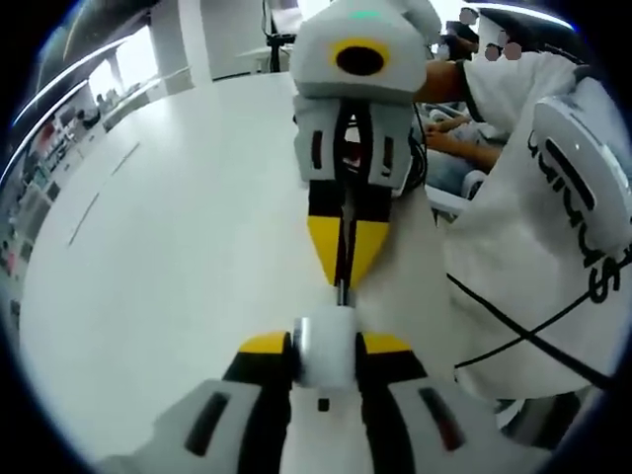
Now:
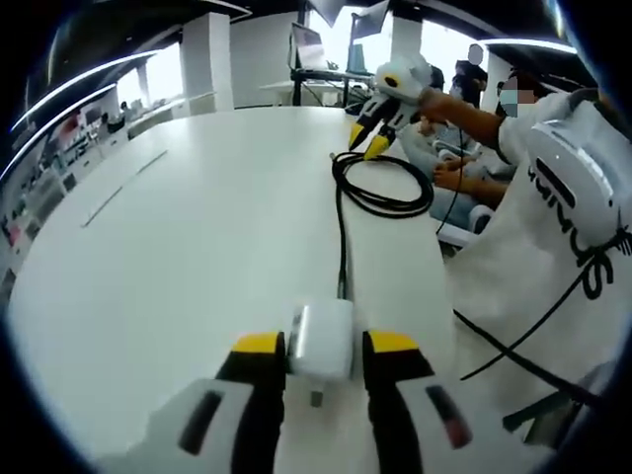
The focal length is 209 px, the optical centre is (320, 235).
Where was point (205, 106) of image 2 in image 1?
[182, 82]
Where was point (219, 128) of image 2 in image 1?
[195, 108]
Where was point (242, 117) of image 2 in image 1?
[220, 91]
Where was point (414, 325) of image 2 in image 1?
[413, 322]
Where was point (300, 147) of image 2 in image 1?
[282, 120]
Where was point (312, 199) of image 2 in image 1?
[299, 184]
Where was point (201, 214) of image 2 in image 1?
[183, 214]
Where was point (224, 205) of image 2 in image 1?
[205, 200]
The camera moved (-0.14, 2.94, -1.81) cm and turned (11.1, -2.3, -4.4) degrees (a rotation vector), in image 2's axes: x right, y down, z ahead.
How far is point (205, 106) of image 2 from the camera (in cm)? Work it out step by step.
In image 1: (182, 82)
Lens distortion: too large to triangulate
Estimated depth ≈ 293.7 cm
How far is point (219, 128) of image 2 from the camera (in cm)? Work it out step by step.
In image 1: (195, 108)
Lens distortion: too large to triangulate
Estimated depth ≈ 49.4 cm
